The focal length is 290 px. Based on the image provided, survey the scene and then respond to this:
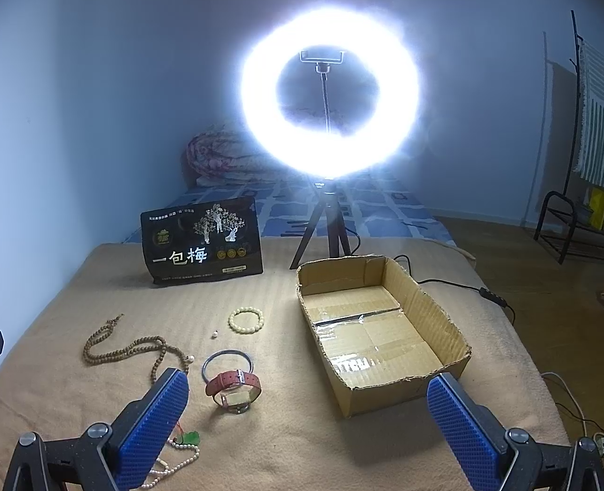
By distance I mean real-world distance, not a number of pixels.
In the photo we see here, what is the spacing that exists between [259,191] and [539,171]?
1.956m

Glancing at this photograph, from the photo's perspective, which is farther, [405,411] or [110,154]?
[110,154]

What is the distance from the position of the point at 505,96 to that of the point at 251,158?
1.658 metres

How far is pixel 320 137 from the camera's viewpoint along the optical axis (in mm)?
460

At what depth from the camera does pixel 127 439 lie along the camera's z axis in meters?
0.057

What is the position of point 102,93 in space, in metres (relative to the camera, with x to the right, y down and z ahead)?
(-0.597, -0.491, 0.637)

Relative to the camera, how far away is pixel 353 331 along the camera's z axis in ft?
1.351

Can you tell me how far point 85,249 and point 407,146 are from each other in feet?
5.607

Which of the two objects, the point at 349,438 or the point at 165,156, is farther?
the point at 165,156

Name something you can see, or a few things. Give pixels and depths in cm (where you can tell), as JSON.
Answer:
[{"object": "bangle", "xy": [228, 364]}, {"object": "red-strapped watch", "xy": [235, 390]}, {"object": "open cardboard box", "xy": [379, 326], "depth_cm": 42.1}]

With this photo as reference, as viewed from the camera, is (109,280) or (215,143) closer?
(109,280)

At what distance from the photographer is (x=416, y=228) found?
0.798 meters

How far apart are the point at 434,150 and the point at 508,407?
5.523 feet

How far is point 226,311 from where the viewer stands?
471mm

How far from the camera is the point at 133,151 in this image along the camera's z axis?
0.853m

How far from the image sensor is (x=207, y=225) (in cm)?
53.6

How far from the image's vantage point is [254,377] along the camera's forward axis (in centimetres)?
30.3

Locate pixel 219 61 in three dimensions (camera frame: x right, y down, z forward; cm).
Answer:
(-45.7, -105.9, 135.3)
